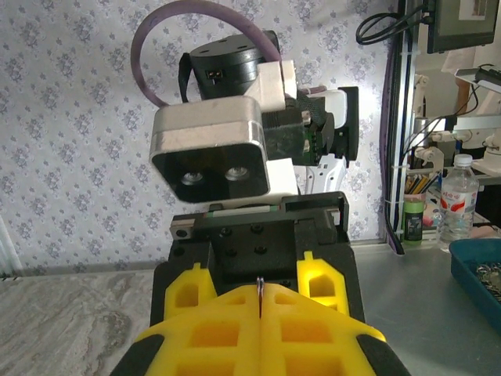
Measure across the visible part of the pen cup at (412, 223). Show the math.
Real size ≈ 12.2 cm
Edges: (411, 243), (415, 194)
Apparent size = √((415 − 411)² + (243 − 194)²) = 49 px
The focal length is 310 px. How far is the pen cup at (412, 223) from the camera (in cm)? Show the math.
Depth = focal length × real size ÷ apparent size = 310 × 12.2 ÷ 49 = 77.2 cm
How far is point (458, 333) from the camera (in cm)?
50.5
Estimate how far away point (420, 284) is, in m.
0.623
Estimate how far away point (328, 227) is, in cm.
14.4
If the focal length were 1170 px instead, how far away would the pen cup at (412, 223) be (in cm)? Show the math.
Depth = focal length × real size ÷ apparent size = 1170 × 12.2 ÷ 49 = 291.3 cm
